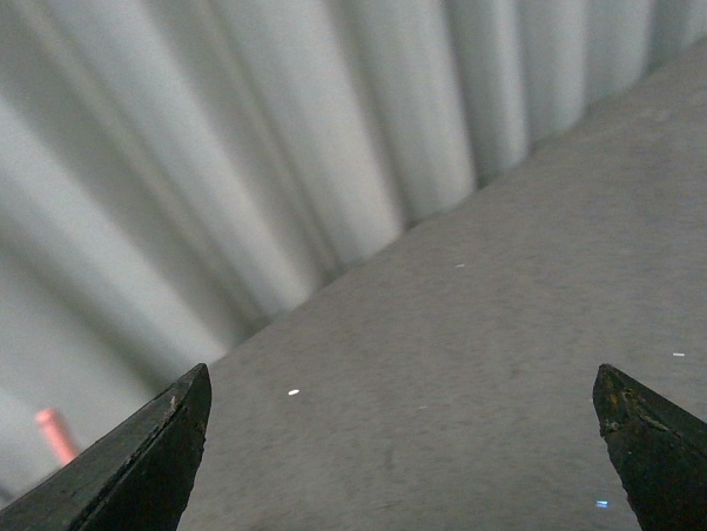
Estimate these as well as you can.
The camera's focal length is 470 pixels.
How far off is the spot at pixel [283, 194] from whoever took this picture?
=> 515 millimeters
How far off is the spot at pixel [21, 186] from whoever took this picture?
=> 378 millimeters
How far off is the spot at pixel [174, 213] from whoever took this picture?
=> 480 millimeters
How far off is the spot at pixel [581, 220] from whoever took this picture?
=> 512 millimeters
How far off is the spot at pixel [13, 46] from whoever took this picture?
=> 344 millimeters
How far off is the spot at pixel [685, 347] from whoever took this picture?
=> 374 millimeters
